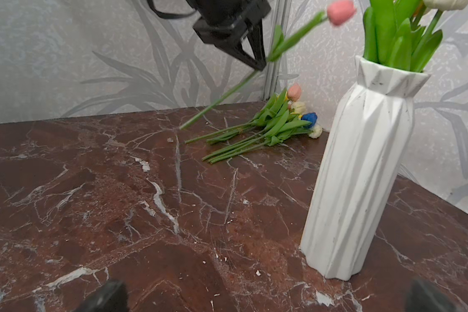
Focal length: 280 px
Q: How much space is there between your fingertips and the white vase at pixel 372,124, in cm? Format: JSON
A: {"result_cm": 21.6}
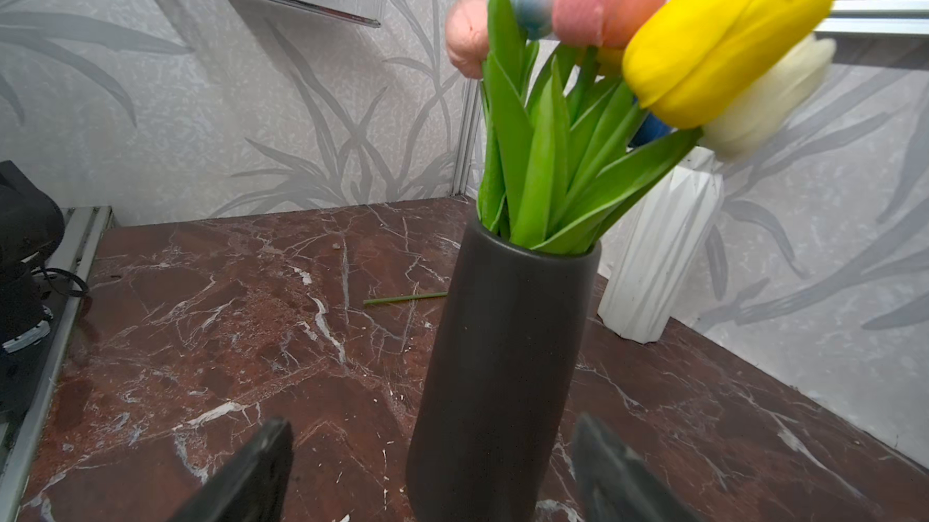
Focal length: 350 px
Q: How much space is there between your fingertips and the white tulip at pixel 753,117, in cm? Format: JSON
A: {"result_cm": 14.3}
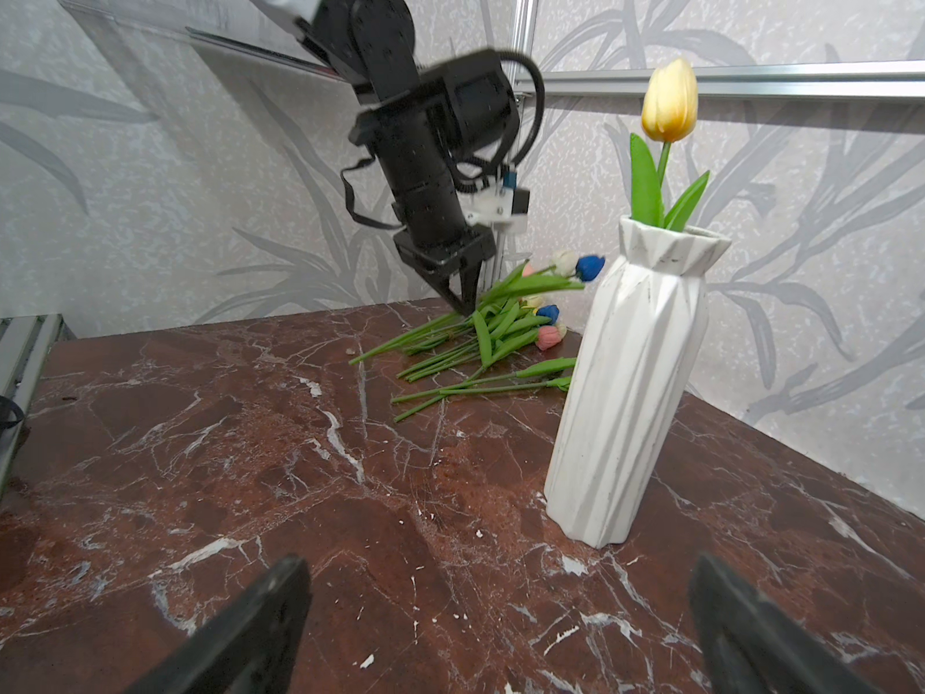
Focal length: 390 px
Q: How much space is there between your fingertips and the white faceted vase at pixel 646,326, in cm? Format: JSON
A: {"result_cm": 20.3}
